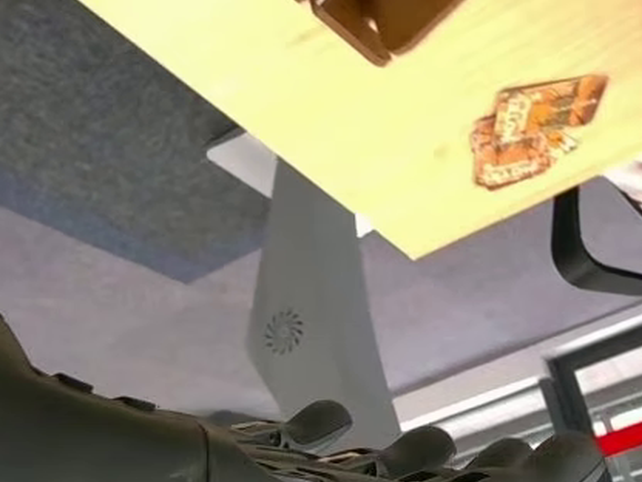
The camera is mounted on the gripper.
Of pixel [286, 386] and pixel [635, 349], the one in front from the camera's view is pixel [286, 386].
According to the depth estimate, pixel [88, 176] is 157 centimetres from the camera.
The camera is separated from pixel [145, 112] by 142 centimetres.
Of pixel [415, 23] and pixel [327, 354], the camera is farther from pixel [327, 354].
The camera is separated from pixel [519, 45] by 42 centimetres.
